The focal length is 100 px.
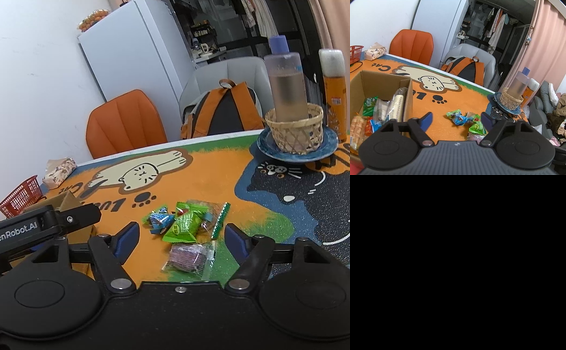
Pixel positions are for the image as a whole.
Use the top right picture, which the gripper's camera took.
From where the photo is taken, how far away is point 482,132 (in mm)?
247

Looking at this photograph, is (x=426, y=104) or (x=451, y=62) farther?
(x=451, y=62)

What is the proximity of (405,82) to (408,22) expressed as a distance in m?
1.099

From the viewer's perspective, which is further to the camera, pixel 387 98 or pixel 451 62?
pixel 451 62

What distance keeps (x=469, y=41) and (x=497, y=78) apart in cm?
182.0

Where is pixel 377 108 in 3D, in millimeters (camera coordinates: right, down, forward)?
(-169, 40, 160)

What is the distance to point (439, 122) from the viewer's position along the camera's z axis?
271mm

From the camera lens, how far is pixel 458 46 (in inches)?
35.71

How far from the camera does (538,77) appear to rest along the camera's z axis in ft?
4.655

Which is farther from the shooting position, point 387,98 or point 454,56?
point 454,56

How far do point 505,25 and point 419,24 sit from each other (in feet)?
8.978

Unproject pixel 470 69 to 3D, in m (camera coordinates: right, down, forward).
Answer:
(0.110, -0.163, 0.788)

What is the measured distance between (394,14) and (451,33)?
2.135 feet

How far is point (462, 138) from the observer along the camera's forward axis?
0.247 meters

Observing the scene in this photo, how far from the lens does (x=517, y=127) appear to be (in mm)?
73

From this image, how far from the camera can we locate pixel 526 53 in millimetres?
1238

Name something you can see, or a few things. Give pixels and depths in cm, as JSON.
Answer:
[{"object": "box", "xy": [383, 86], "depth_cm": 21.0}]

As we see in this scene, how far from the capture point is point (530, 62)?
51.41 inches
